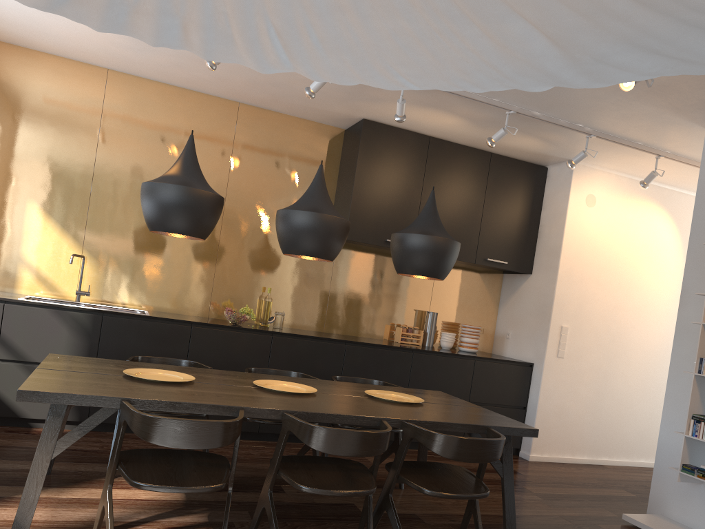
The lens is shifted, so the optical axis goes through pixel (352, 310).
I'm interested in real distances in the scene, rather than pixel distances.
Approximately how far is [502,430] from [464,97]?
242 cm

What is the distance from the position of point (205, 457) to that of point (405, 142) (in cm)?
356

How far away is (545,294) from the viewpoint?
18.7 ft

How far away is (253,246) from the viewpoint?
544 cm

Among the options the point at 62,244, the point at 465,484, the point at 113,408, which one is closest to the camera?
the point at 113,408

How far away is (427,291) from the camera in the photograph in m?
6.08

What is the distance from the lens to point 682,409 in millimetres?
4194

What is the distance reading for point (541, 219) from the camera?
591 cm

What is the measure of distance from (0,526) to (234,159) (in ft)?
11.6

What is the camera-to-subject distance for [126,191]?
5040 millimetres

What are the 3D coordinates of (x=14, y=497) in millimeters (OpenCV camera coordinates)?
(-1680, 931, 3028)

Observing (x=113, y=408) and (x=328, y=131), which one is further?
(x=328, y=131)

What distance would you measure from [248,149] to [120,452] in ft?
11.5

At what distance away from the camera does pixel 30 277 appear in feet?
15.9

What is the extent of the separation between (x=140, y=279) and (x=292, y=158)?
172 centimetres

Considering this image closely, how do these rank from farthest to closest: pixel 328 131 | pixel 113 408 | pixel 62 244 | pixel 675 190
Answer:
1. pixel 675 190
2. pixel 328 131
3. pixel 62 244
4. pixel 113 408

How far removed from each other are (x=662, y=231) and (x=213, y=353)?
14.7 feet

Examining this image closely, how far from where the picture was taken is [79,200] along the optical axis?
4920 millimetres

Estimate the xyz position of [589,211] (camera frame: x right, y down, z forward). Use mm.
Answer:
(2208, -923, 5668)

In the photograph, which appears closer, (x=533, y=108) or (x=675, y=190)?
(x=533, y=108)

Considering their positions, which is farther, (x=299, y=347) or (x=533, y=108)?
(x=299, y=347)

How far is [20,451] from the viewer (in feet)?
12.3

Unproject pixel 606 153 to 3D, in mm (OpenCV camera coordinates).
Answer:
(2189, -1345, 5240)
